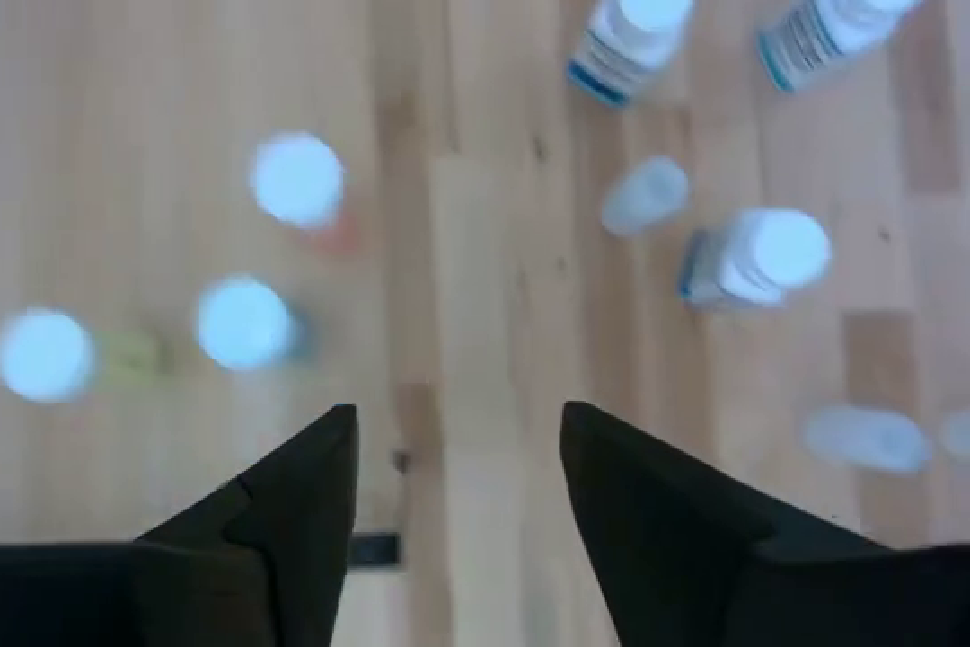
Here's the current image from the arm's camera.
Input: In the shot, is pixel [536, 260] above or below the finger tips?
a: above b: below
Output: a: above
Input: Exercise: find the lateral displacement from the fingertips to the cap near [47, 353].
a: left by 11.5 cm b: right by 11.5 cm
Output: a: left by 11.5 cm
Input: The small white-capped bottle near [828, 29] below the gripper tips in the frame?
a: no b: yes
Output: a: no
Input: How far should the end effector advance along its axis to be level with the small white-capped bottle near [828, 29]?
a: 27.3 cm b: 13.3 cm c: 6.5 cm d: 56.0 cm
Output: a: 27.3 cm
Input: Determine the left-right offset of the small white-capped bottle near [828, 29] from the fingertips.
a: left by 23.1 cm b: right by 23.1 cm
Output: b: right by 23.1 cm
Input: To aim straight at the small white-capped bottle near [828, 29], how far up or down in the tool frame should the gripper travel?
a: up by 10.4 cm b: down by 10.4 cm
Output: a: up by 10.4 cm
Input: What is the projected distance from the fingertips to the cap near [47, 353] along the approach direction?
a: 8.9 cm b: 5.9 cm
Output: b: 5.9 cm
